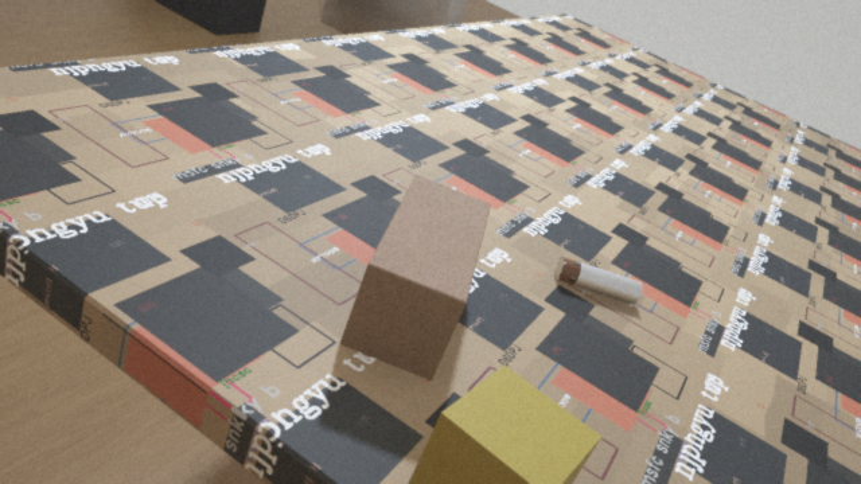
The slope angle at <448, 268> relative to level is 0°.
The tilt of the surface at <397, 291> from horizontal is 90°.
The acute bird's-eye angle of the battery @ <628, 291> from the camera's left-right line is 3°.
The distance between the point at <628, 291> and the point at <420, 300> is 230 millimetres.
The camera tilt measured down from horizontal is 28°.
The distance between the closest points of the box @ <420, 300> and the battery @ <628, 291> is 78 millimetres.
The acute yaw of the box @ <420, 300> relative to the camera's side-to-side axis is 79°.
